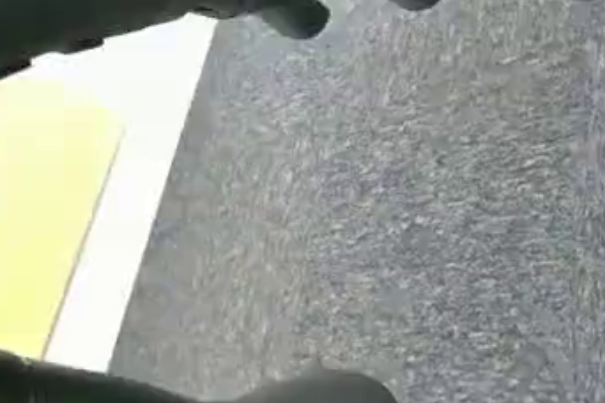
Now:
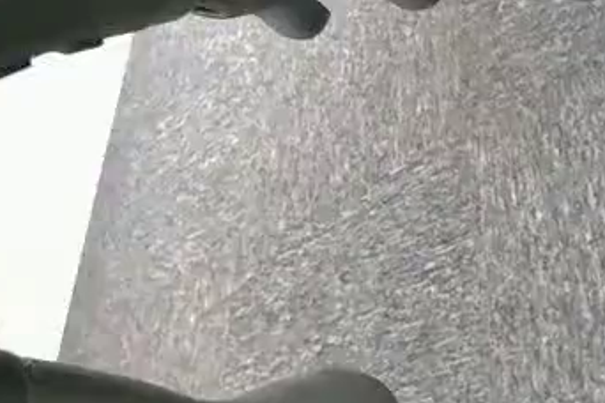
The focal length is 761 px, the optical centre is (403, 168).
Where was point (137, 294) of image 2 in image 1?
[241, 145]
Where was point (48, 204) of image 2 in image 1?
[167, 46]
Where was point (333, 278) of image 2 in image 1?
[429, 160]
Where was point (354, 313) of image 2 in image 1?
[445, 198]
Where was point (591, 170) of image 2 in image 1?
out of view
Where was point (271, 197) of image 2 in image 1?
[379, 69]
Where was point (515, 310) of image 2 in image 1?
out of view
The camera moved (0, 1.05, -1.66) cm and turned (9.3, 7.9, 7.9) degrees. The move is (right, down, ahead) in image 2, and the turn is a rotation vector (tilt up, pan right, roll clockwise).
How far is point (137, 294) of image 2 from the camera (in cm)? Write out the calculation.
Same point in image 1: (241, 145)
Lens distortion: small
Without the rotation = (241, 145) rotated by (-9.3, -7.9, -7.9) degrees = (132, 302)
Shift in y = 302 - 294 = 8 px, too small to triangulate
Estimated depth ≈ 136.5 cm
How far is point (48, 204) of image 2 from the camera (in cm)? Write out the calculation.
Same point in image 1: (167, 46)
Lens distortion: small
Without the rotation = (167, 46) rotated by (-9.3, -7.9, -7.9) degrees = (42, 210)
Shift in x = 42 - 48 = -6 px, too small to triangulate
Estimated depth ≈ 168.3 cm
